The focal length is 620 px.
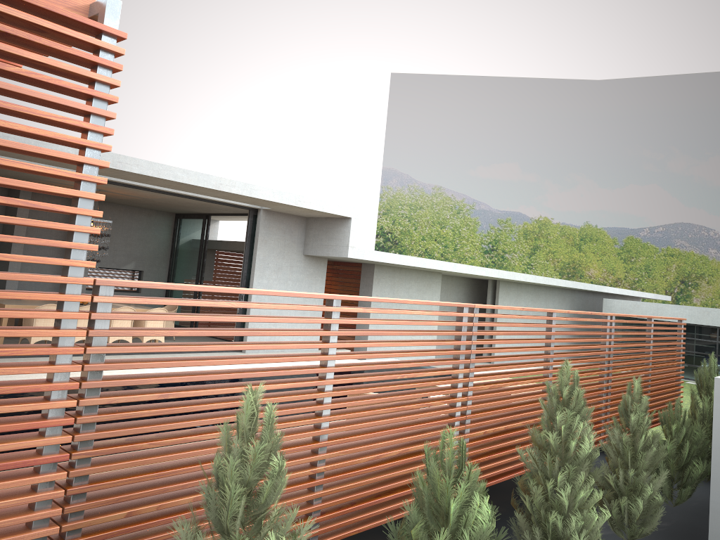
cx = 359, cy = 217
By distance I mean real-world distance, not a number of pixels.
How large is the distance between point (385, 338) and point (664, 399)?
8348 millimetres

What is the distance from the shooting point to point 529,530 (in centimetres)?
550

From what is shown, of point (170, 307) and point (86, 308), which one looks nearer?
point (86, 308)

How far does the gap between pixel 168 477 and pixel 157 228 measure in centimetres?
1478

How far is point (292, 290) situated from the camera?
1495 cm

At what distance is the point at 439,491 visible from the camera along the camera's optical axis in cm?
406

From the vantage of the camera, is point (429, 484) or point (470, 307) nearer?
point (429, 484)

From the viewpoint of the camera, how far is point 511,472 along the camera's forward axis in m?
6.47

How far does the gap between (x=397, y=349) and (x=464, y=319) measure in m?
12.5

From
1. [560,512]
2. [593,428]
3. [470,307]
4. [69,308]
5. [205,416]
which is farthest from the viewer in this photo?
[593,428]

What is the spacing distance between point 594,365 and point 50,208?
23.2 feet

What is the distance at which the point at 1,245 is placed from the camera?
47.6 feet

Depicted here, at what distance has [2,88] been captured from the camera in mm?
2816

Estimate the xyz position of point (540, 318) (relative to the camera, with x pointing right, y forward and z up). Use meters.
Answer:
(1.99, 6.85, -1.11)

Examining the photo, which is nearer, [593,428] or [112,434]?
[112,434]

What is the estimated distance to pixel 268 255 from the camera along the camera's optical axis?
14382 millimetres

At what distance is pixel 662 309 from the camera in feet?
79.5

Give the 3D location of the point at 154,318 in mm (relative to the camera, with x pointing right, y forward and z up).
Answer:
(-1117, 3376, -549)

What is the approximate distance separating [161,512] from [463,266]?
1489 cm

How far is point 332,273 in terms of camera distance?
18.7m

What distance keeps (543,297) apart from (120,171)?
62.3ft

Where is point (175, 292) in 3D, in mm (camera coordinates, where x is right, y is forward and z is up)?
(-5194, 17484, -2091)

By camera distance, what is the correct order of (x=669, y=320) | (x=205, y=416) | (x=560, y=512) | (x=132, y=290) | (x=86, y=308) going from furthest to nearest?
(x=669, y=320) → (x=132, y=290) → (x=86, y=308) → (x=560, y=512) → (x=205, y=416)
